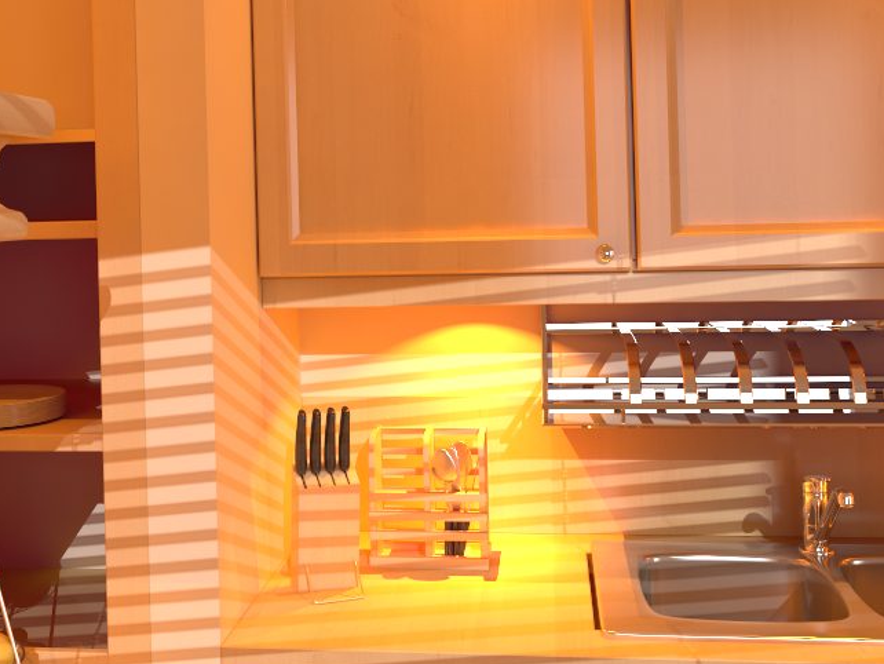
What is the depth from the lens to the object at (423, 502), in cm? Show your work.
Opposite edges: (432, 427), (432, 571)
Actual size across the line of sight ≈ 24.7 cm
Apparent size = 571 − 427 = 144 px
Focal length ≈ 1220 px
Distance = focal length × actual size ÷ apparent size = 1220 × 24.7 ÷ 144 = 209.3 cm
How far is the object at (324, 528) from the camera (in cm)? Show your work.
Opposite edges: (323, 471), (321, 602)
Actual size across the line of sight ≈ 20.9 cm
Apparent size = √((323 − 321)² + (602 − 471)²) = 131 px
Distance = focal length × actual size ÷ apparent size = 1220 × 20.9 ÷ 131 = 194.6 cm
